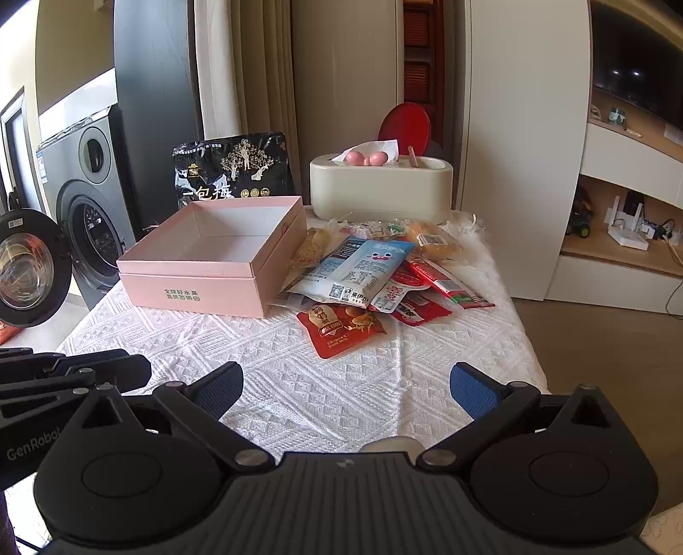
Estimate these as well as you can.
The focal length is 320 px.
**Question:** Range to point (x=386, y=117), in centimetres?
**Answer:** Looks like 76.7 centimetres.

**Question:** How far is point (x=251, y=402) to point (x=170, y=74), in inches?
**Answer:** Roughly 27.8 inches.

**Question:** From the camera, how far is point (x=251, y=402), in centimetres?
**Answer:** Somewhere near 24.1 centimetres.

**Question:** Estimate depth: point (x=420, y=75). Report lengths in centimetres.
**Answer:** Somewhere near 103.3 centimetres.

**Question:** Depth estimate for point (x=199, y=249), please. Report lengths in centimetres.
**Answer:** Point (x=199, y=249) sits about 46.4 centimetres away.

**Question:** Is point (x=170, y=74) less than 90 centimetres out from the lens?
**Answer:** yep

